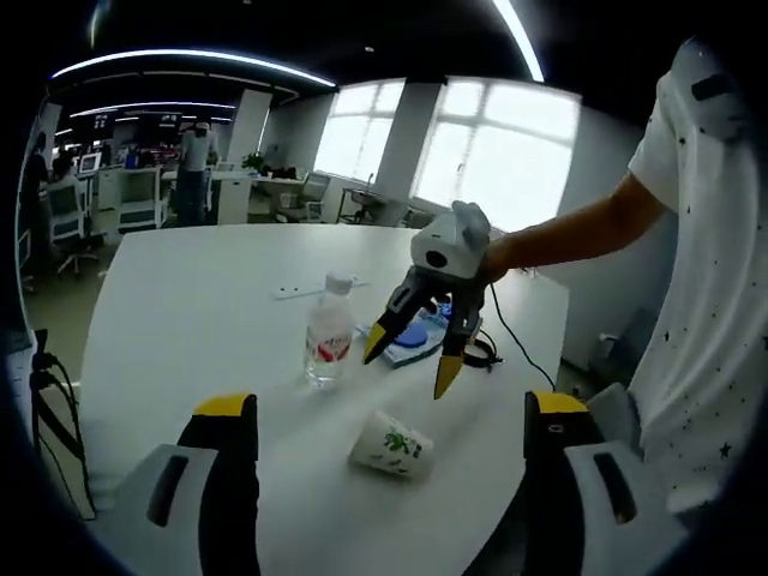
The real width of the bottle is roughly 5.8 centimeters.
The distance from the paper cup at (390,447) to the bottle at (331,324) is 15.7 centimeters.
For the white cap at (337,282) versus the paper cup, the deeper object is the white cap.
